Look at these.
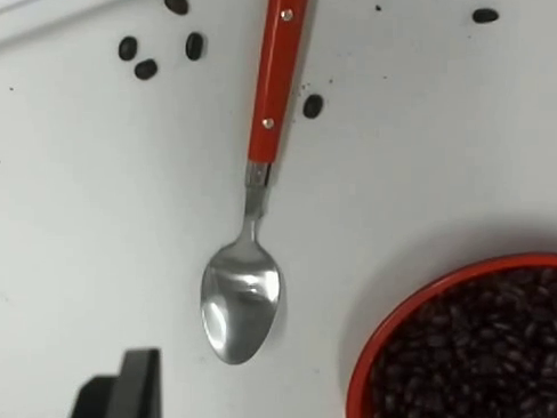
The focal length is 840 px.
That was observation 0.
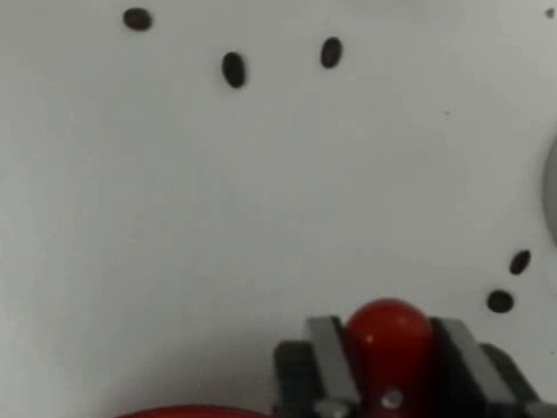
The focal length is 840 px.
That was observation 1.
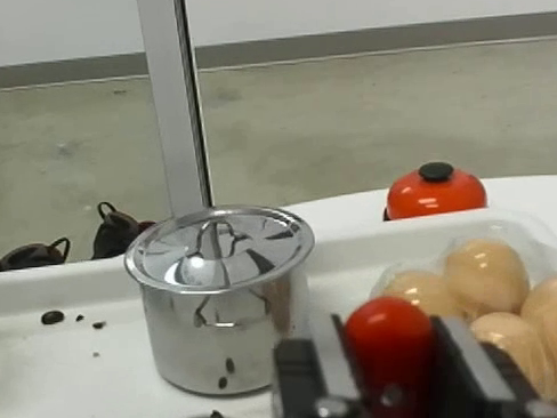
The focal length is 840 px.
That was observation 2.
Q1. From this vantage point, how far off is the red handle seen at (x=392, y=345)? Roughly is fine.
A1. The depth is 6 in.

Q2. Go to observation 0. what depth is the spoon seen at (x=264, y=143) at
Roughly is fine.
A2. It's 16 in away.

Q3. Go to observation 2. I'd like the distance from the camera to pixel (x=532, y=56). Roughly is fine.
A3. Roughly 124 in.

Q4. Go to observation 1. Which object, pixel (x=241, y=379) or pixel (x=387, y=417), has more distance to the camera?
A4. The more distant is pixel (x=241, y=379).

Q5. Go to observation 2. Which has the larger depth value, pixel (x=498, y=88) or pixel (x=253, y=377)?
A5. My answer is pixel (x=498, y=88).

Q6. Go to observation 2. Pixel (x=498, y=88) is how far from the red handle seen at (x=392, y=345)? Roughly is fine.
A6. I get 113 in.

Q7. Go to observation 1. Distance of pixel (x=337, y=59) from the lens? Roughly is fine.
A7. It's about 13 in away.

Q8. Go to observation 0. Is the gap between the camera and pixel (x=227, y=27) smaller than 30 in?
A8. Yes

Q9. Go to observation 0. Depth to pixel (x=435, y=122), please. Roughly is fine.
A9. 17 in from the camera.

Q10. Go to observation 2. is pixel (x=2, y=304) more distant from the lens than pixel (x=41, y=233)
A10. No

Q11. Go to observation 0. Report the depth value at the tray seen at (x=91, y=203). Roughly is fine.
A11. 17 in from the camera.

